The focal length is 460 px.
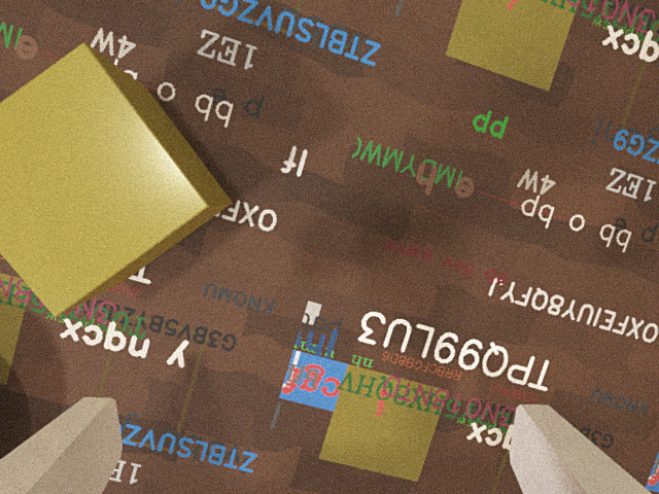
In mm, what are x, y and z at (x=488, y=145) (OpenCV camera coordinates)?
(63, -40, 181)

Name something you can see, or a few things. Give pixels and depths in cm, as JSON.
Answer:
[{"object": "block", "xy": [94, 180], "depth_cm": 12.1}]

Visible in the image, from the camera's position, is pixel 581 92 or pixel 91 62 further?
pixel 581 92

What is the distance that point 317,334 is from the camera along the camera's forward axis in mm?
184

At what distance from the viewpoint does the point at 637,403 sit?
7.88 inches

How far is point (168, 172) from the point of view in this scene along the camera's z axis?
0.401ft

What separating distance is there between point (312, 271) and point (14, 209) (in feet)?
0.33

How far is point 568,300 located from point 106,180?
179 mm

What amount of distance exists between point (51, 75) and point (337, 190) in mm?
99

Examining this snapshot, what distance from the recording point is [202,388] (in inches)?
7.20

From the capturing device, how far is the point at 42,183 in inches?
4.72

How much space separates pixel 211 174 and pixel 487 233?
4.41 inches

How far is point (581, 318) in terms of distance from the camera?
0.19m

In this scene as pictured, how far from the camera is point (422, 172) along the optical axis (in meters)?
0.18

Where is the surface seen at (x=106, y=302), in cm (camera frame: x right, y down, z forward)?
(-8.6, 2.1, 17.6)

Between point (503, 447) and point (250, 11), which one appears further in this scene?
point (503, 447)

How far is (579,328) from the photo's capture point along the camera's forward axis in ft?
0.64

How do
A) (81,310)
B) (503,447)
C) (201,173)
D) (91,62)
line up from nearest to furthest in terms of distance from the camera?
(91,62) < (201,173) < (81,310) < (503,447)
